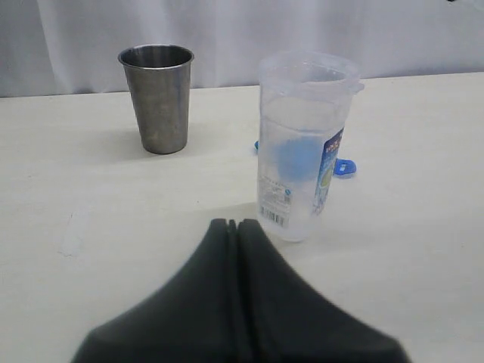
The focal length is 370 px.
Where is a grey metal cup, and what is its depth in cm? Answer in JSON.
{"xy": [156, 69], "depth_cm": 41.4}
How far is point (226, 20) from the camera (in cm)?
62.6
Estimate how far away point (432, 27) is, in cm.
71.4
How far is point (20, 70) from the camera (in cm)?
60.5
